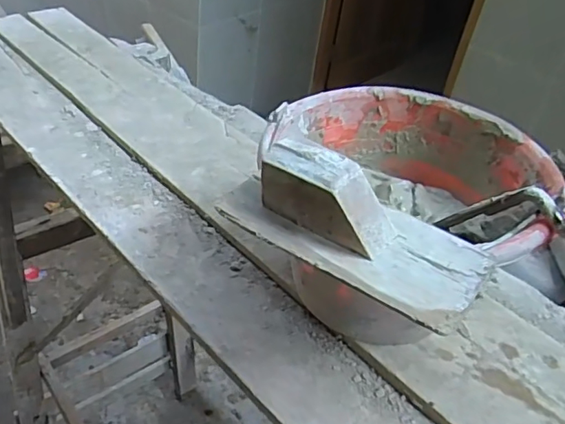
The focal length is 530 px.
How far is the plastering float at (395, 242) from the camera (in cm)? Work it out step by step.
Opposite edges: (247, 181), (467, 309)
Actual span ≈ 16.8 cm
Apparent span = √((467 - 247)² + (309 - 181)²) = 255 px
Distance from the camera = focal length · actual span / apparent span = 530 · 16.8 / 255 = 34.9 cm
